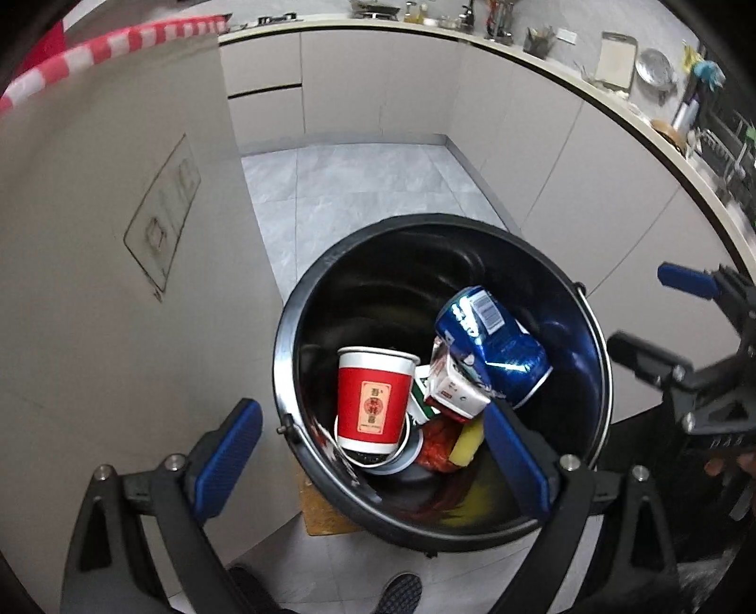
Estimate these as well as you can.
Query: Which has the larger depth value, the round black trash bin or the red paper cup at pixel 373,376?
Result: round black trash bin
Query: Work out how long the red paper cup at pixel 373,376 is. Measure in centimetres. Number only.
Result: 8.3
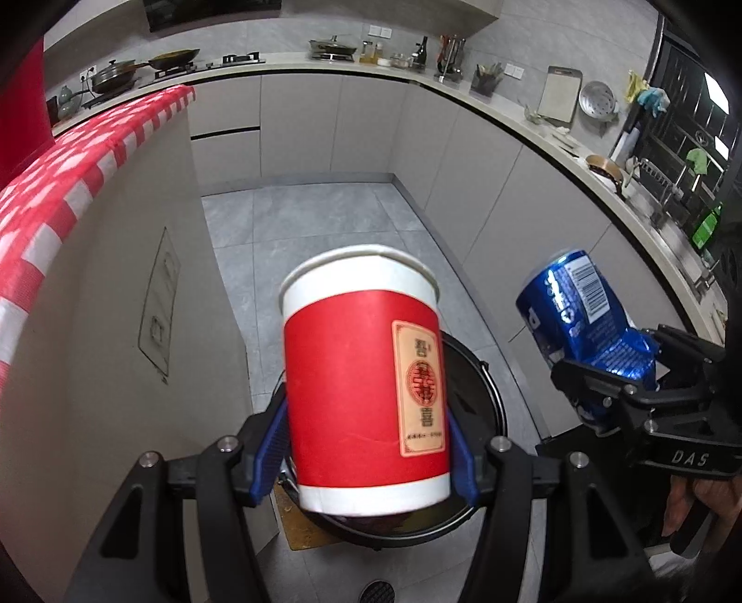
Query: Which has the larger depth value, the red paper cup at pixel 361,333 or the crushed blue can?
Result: crushed blue can
